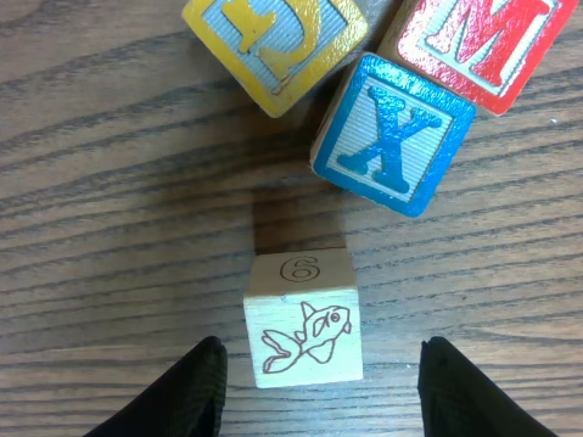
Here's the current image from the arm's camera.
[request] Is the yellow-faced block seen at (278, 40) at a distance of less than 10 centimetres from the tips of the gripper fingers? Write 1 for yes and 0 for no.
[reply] 1
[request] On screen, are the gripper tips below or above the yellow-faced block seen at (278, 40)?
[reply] Below.
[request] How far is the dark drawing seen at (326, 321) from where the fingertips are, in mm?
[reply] Roughly 12 millimetres.
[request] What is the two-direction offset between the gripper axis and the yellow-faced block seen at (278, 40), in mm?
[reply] Left by 8 millimetres; up by 69 millimetres.
